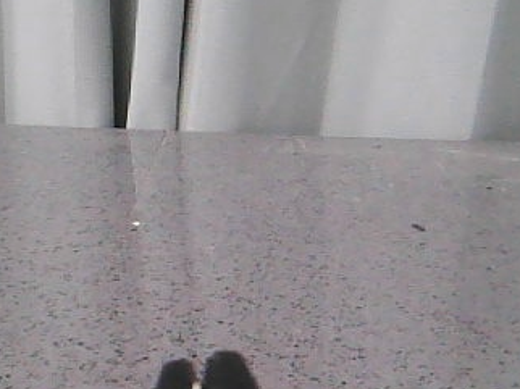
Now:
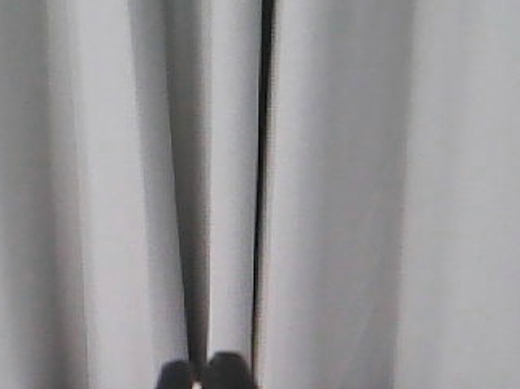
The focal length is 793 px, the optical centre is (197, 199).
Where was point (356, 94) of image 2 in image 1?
out of view
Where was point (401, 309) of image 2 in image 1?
[337, 34]
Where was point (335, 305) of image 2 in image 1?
[269, 19]
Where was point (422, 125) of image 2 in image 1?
out of view
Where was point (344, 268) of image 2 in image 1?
out of view
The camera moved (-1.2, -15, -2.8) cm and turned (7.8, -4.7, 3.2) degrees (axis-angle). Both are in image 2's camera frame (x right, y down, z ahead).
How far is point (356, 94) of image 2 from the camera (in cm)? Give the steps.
In image 1: out of view, so can't triangulate
Depth by eye ≈ 62.9 cm
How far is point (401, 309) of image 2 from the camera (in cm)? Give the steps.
In image 1: (337, 34)
Lens distortion: small
Corrected for the turn = (337, 34) rotated by (-7.8, 4.7, -3.2) degrees = (395, 133)
Disparity in y = 133 - 309 = -176 px
Pixels from centre = 133 - 199 = -66 px
Depth = (focal length × move down - pixels from centre × move ahead) / disparity = (793 × (-15) - (-66) × (-2.8)) / (-176) = (-11895 - 184.8) / (-176) = -12079.8 / (-176) = 68.6 cm
